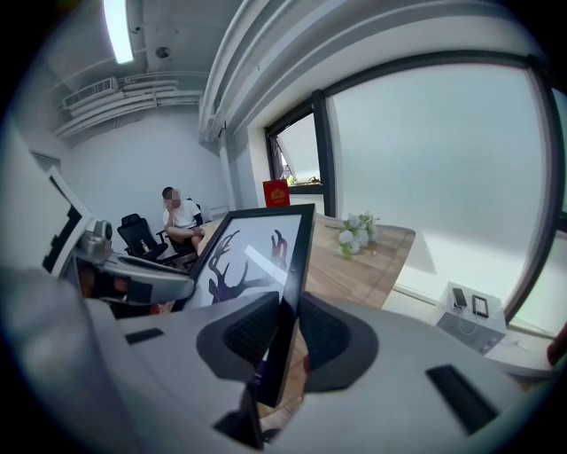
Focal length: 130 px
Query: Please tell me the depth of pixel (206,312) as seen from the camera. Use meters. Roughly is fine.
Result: 0.06
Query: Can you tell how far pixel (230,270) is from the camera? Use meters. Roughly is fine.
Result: 0.14
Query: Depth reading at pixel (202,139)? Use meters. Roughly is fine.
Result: 1.80
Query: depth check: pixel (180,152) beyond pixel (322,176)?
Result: yes
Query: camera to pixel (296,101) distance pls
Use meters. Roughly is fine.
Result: 1.02
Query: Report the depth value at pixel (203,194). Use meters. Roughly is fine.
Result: 2.12
